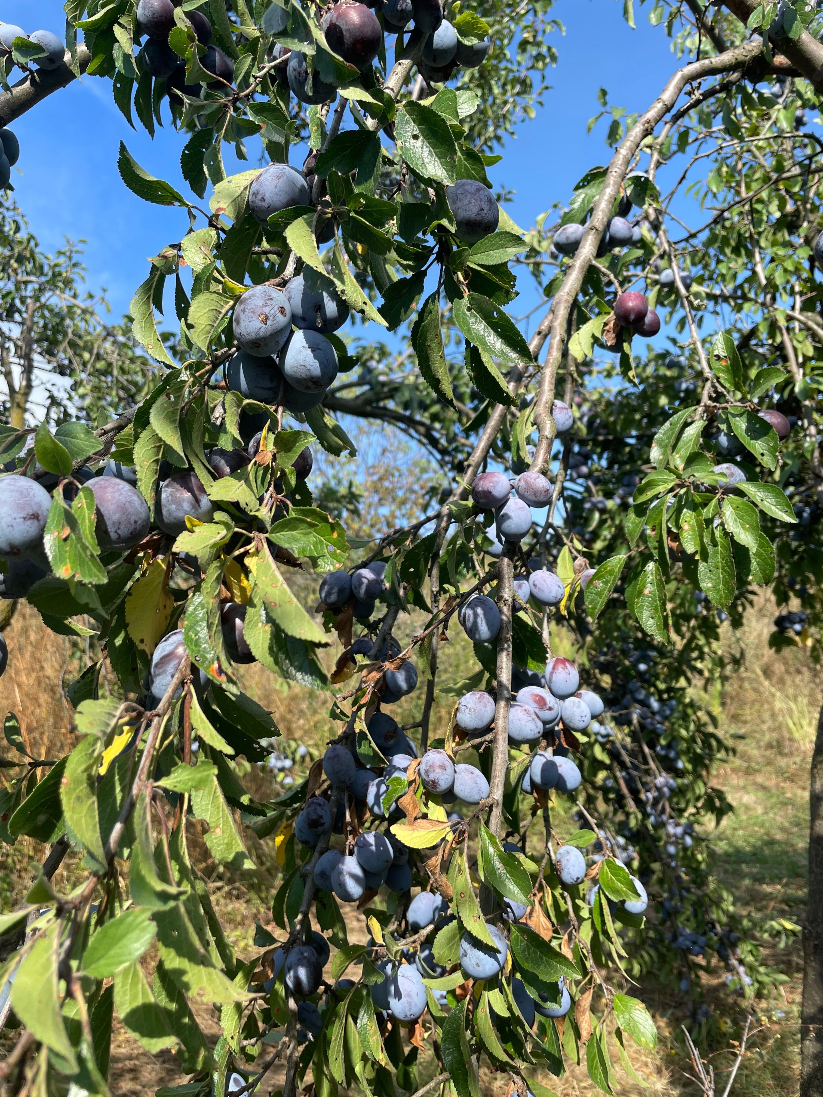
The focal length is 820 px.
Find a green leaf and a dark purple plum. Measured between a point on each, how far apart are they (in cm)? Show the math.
Green leaf: at (43, 995), depth ~ 26.7 cm
Dark purple plum: at (119, 513), depth ~ 38.4 cm
Difference in the image plane ~ 16.3 cm
Depth difference = 38.4 - 26.7 = 11.7 cm
Distance = sqrt(difference in the image plane**2 + depth difference**2) = sqrt(16.3**2 + 11.7**2) = 20.1 cm
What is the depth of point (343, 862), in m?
0.539
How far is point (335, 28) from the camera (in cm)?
40.8
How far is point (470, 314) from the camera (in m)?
0.467
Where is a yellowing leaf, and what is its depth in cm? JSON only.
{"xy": [149, 606], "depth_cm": 42.6}
